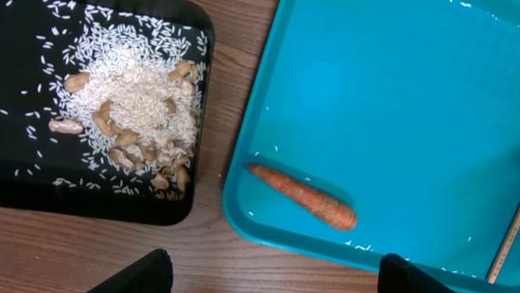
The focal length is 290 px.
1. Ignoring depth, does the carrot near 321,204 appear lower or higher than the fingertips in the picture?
In the picture, the carrot near 321,204 appears higher than the fingertips.
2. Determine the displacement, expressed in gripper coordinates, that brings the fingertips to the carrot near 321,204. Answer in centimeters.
Go 4cm right, 9cm down and 17cm forward.
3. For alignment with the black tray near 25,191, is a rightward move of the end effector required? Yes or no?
no
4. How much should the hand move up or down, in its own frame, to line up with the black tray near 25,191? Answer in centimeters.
Go 7cm down.
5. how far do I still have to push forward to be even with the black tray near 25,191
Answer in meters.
Still 0.16m.
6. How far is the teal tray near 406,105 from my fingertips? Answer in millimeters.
257mm from the fingertips.
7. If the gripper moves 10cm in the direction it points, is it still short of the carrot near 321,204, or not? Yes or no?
yes
